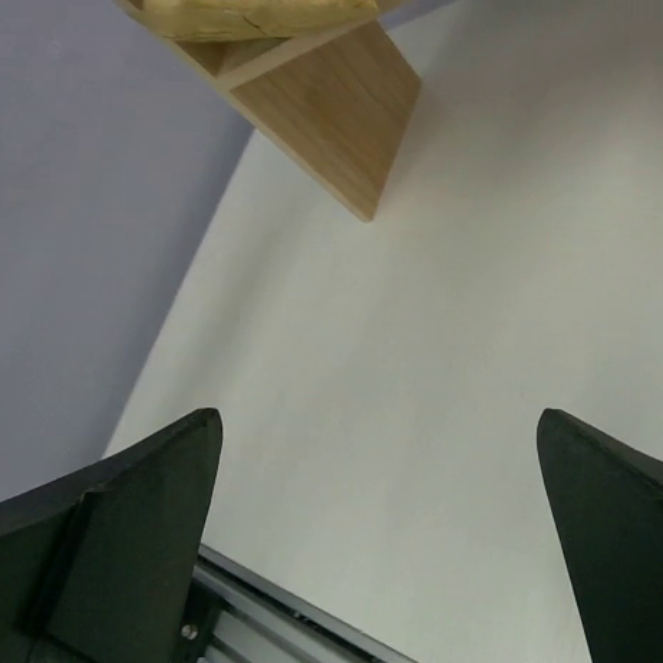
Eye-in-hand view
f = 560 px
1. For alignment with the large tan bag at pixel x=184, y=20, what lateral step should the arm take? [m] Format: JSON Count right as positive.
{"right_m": -0.134}
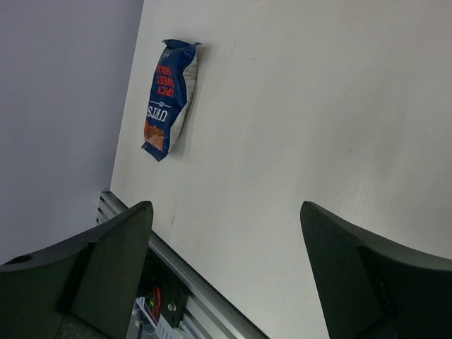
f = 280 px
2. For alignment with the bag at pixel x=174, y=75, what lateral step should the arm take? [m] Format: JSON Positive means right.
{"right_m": -0.078}
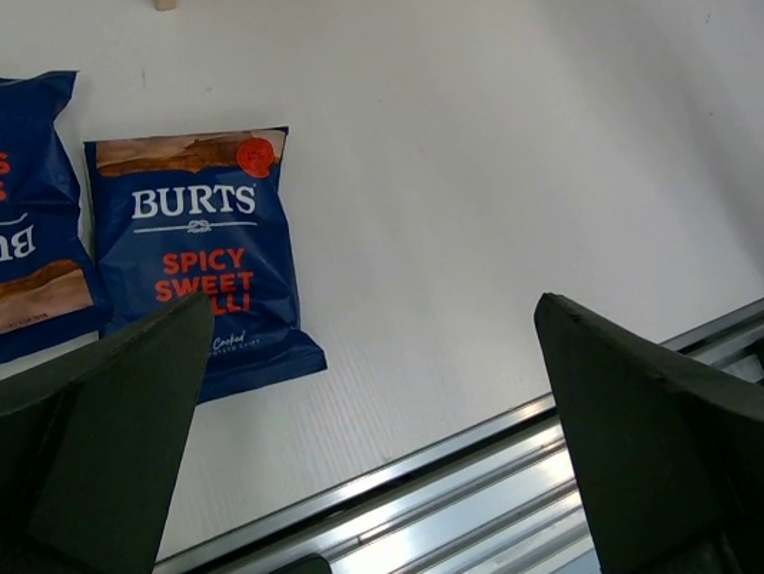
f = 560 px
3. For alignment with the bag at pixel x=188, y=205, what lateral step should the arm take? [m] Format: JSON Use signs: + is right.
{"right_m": -0.125}
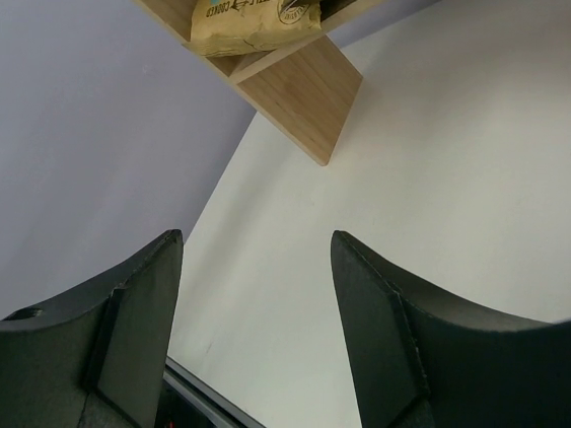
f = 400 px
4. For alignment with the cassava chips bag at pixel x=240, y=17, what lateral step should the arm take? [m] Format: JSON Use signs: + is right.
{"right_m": -0.017}
